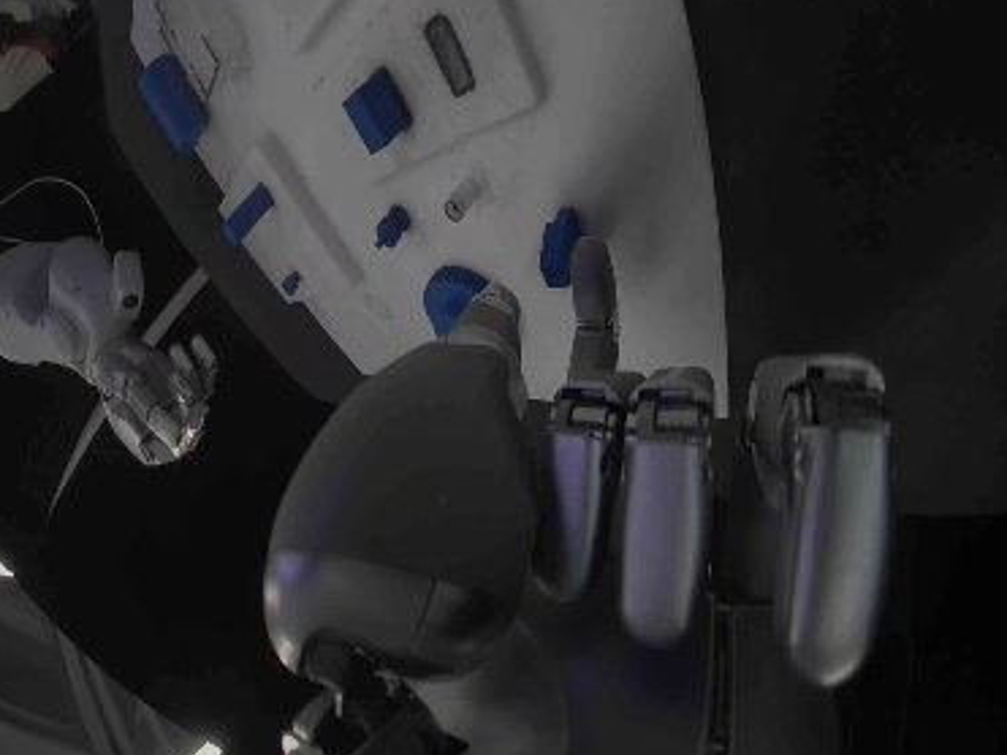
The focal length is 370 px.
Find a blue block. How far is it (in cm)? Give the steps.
Location: (378, 109)
Edges: (363, 84), (393, 139)
Size in pixels = √((393 - 363)² + (139 - 84)²) = 63 px
True size ≈ 2.2 cm
Distance from the camera = focal length × true size / size in pixels = 370 × 2.2 / 63 = 12.9 cm
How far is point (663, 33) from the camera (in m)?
0.092
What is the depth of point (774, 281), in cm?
13.2
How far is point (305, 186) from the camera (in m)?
0.214
